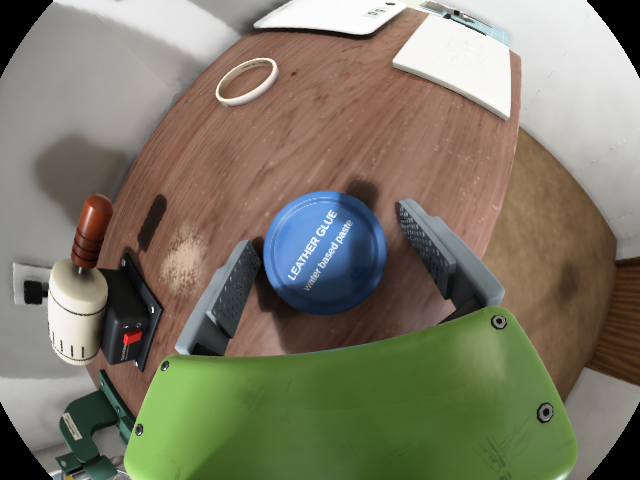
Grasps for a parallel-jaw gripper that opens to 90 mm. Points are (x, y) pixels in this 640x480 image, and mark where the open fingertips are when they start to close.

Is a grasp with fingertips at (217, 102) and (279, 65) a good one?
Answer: Yes

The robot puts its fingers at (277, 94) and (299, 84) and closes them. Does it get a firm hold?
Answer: No

